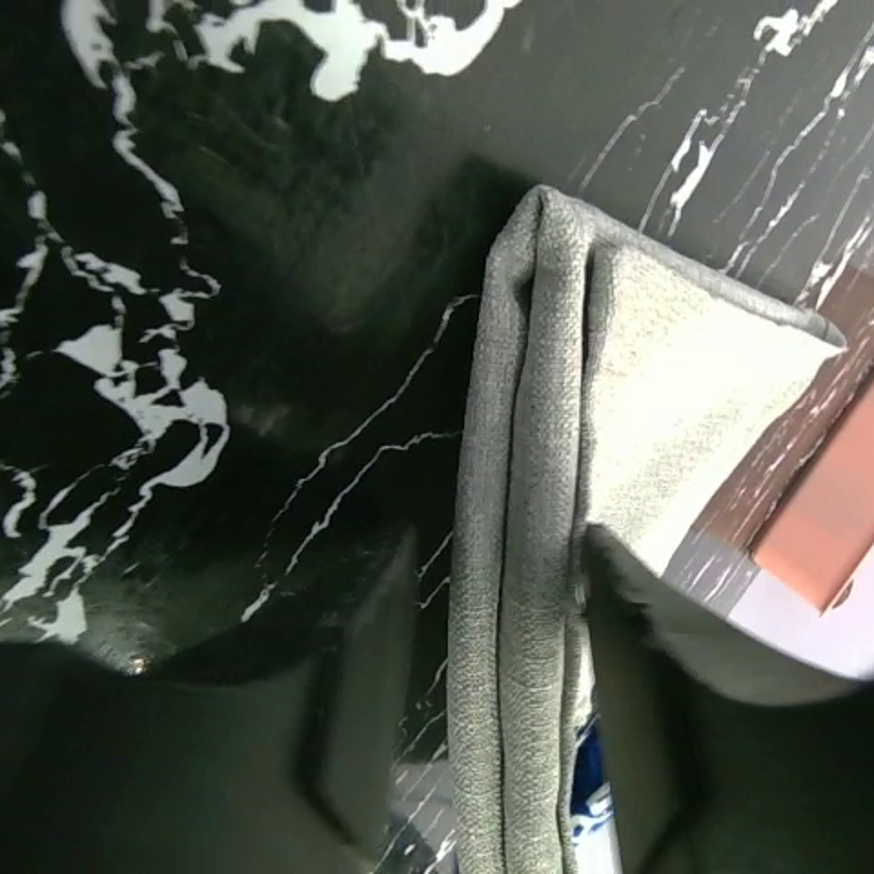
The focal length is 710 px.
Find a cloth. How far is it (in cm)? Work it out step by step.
Location: (630, 372)
Endpoints: (448, 725), (687, 258)
Size in pixels = sqrt((687 - 448)**2 + (725 - 258)**2) = 525 px
True size ~ 12.6 cm
Distance from the camera = focal length * true size / size in pixels = 710 * 12.6 / 525 = 17.0 cm
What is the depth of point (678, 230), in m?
0.18
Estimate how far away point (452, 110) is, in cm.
10.3
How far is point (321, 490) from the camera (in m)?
0.13
